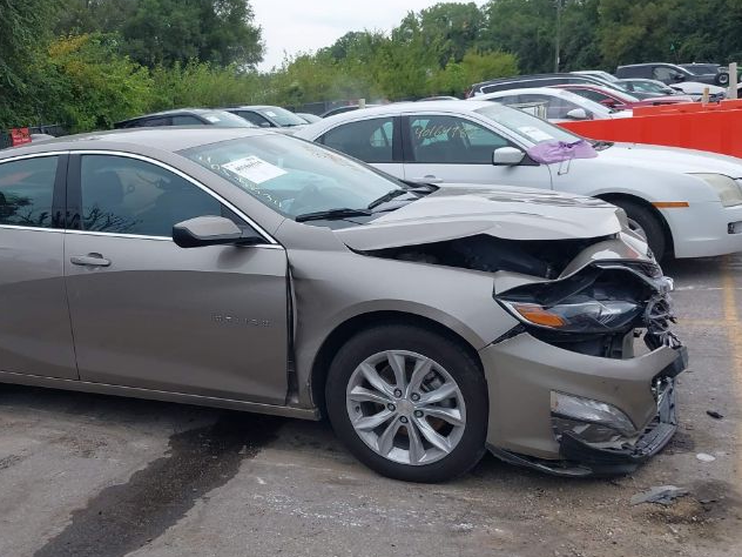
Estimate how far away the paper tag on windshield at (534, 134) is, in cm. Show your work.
Endpoints: (518, 129), (553, 138)
True size: about 32.1 cm
Size in pixels = sqrt((553 - 518)^2 + (138 - 129)^2) = 36 px
Focal length: about 930 px
Distance = focal length * true size / size in pixels = 930 * 32.1 / 36 = 829.2 cm
